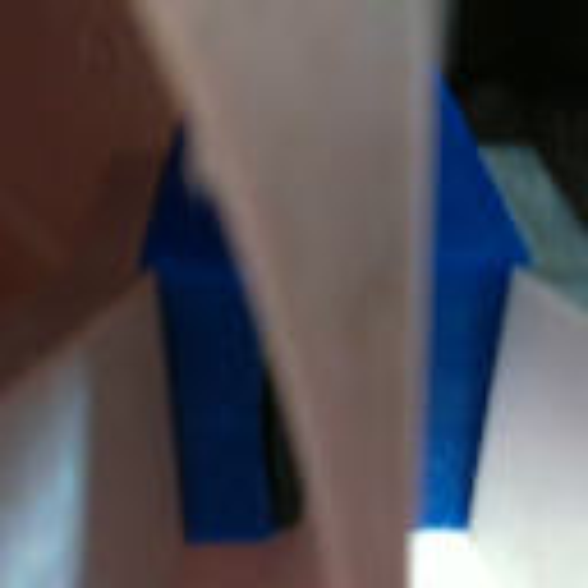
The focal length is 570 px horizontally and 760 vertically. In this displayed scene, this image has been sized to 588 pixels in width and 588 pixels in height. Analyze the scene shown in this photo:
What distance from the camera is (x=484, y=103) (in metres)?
0.599

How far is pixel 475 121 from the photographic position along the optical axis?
60.3cm

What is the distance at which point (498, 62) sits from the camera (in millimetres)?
590

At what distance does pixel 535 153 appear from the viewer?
626 mm

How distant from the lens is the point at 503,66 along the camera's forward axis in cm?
59.1
